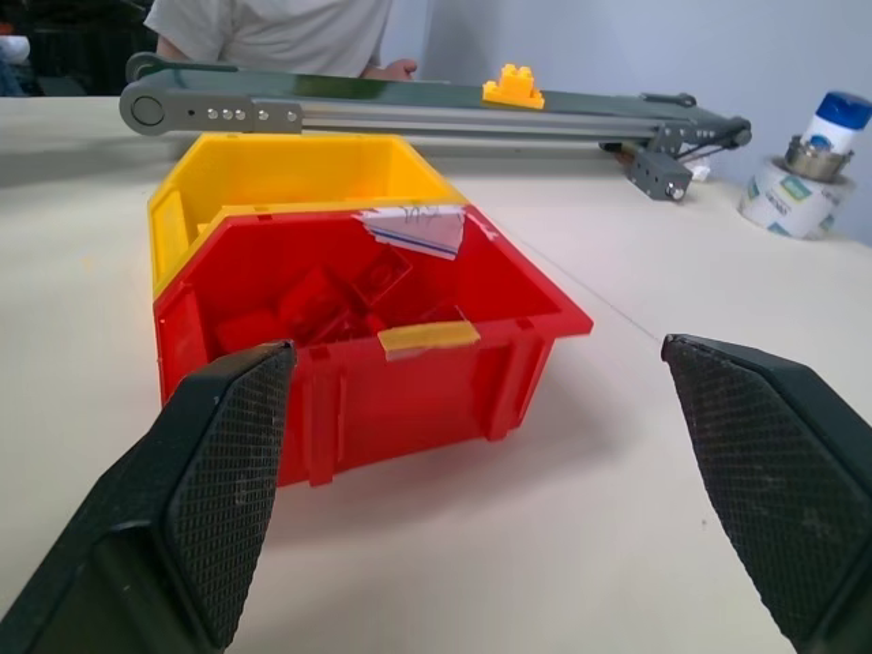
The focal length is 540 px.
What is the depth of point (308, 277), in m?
0.285
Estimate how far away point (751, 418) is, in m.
0.077
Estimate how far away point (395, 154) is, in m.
0.400
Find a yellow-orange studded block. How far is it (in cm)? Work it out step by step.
Pixel: (515, 89)
Edge pixels: (512, 103), (518, 68)
Span in the image = sqrt((518 - 512)^2 + (103 - 68)^2) = 36 px
True span: about 3.7 cm
Distance from the camera = focal length * true span / span in the image = 540 * 3.7 / 36 = 55.5 cm
